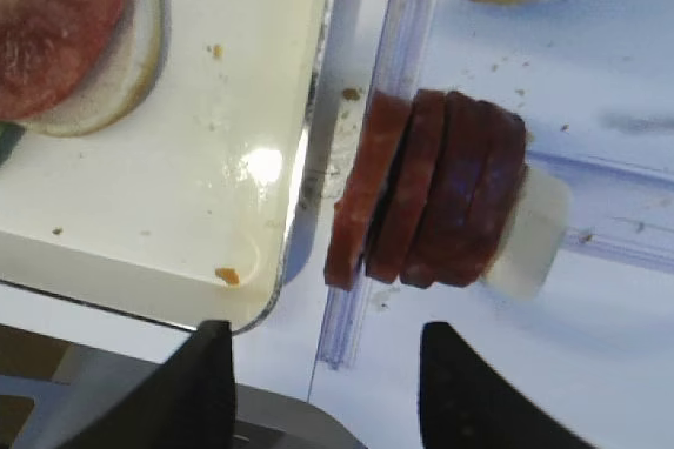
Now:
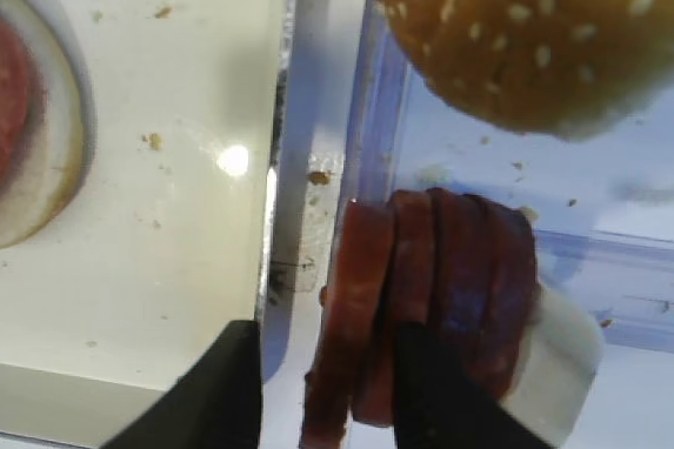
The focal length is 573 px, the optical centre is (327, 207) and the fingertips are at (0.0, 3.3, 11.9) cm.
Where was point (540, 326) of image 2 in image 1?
[524, 199]
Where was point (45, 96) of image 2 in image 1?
out of view
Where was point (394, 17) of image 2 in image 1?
out of view
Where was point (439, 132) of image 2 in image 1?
[456, 58]
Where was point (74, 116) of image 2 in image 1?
[156, 21]
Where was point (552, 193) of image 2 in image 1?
[548, 118]
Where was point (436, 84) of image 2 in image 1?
out of view
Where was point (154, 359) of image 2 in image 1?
[198, 251]
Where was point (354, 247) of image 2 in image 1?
[379, 113]
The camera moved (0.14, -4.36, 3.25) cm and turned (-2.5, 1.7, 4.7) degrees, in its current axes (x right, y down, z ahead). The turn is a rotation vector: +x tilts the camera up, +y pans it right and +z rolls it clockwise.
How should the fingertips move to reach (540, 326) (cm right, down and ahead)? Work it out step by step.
Match in image 1: (524, 199)
Lens distortion: small
Without the rotation = (524, 199) rotated by (2.5, -1.7, -4.7) degrees = (503, 159)
Parallax in y = 159 - 326 = -167 px
Pixels from centre = 159 - 207 = -48 px
Depth = (focal length * move down - pixels from centre * move ahead) / parallax = (573 * (-4.36) - (-48) * 3.25) / (-167) = (-2498.28 - (-156)) / (-167) = -2342.28 / (-167) = 14.0 cm
Right of the camera = (x - centre x) * depth / focal length = (540 - 327) * 14.0 / 573 = 5.2 cm
Down from the camera = (y - centre y) * depth / focal length = (326 - 207) * 14.0 / 573 = 2.9 cm
Offset = (right, down, depth) - fingertips = (5.2, 2.9, 14.0) - (0.0, 3.3, 11.9) = (5.2, -0.4, 2.1) cm
Would the fingertips close on that exact spot? no
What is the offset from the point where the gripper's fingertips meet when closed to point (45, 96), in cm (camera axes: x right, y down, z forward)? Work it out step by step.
Match in image 1: out of view, so can't triangulate
Depth by eye ~ 16.6 cm
Right of the camera = (x - centre x) * depth / focal length = (45 - 327) * 16.6 / 573 = -8.2 cm
Down from the camera = (y - centre y) * depth / focal length = (96 - 207) * 16.6 / 573 = -3.2 cm
Offset = (right, down, depth) - fingertips = (-8.2, -3.2, 16.6) - (0.0, 3.3, 11.9) = (-8.2, -6.5, 4.7) cm
Would the fingertips close on that exact spot? no
